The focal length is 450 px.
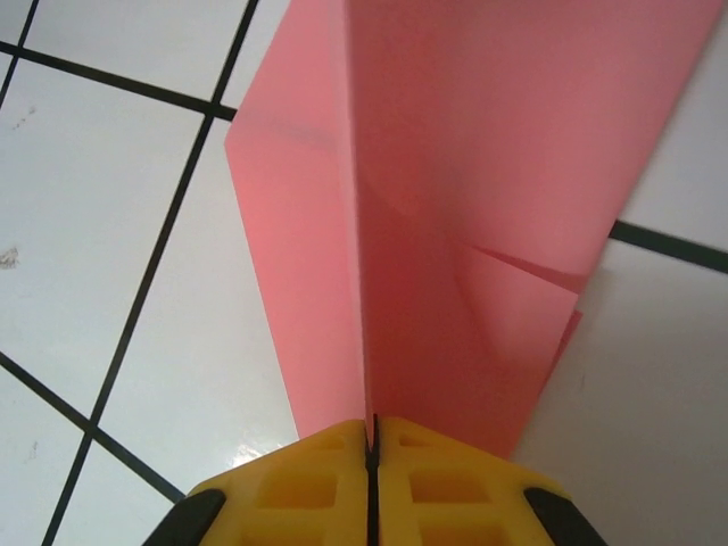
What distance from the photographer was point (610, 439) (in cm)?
8.4

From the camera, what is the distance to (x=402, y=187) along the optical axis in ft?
0.33

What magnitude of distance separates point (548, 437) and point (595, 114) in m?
0.06

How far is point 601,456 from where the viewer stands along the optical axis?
84 mm

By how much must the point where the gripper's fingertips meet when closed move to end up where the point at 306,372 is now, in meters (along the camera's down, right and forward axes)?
(-0.012, -0.016, 0.014)

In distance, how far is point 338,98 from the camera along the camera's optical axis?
0.11 metres

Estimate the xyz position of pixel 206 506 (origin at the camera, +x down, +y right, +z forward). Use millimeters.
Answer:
(31, -21, 61)

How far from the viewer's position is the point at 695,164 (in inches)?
3.28

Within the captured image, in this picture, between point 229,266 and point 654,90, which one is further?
point 229,266

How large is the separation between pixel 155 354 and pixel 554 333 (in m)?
0.10

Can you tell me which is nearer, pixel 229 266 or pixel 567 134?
pixel 567 134

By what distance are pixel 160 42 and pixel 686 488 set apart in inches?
6.84

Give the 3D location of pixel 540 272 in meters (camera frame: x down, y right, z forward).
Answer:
(-0.001, 0.035, 0.089)

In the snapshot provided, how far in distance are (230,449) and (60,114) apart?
0.420ft

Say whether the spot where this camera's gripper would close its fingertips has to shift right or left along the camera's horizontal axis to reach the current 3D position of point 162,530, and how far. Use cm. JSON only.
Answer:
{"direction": "left", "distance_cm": 2.7}

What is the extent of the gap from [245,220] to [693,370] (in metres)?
0.10

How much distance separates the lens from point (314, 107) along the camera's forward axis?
11.3 cm

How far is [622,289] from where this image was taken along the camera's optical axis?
86 millimetres

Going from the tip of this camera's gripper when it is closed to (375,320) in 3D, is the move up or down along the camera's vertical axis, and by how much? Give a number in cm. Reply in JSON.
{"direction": "up", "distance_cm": 2.5}

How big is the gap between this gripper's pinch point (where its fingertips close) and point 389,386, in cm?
1.3

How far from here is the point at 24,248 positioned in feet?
0.50

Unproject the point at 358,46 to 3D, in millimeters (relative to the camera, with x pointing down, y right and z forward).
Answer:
(-57, -1, 109)

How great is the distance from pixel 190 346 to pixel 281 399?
0.103 feet

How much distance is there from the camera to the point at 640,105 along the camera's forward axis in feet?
0.28

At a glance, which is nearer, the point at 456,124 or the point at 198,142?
the point at 456,124
